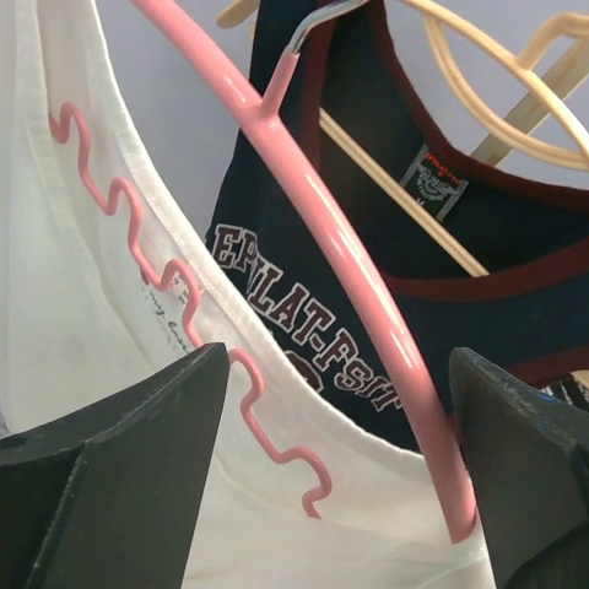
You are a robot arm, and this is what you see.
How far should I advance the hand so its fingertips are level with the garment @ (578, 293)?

9.7cm

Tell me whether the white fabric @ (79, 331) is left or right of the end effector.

Left

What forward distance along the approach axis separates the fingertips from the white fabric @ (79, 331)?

9.5cm

